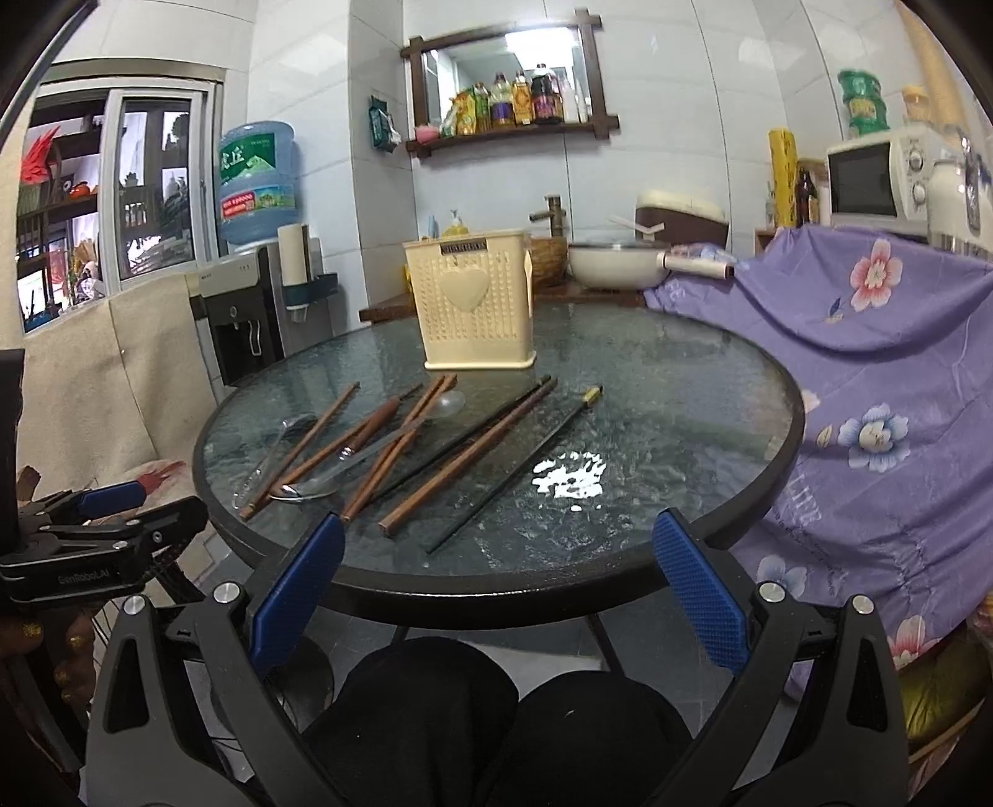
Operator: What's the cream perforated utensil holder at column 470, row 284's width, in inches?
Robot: 5.4in
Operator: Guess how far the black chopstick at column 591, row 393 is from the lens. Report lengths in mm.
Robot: 348mm
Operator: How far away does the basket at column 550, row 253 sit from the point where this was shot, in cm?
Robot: 97.9cm
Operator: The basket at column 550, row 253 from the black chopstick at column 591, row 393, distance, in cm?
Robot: 74.6cm
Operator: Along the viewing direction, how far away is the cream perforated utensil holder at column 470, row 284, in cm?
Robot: 41.3cm
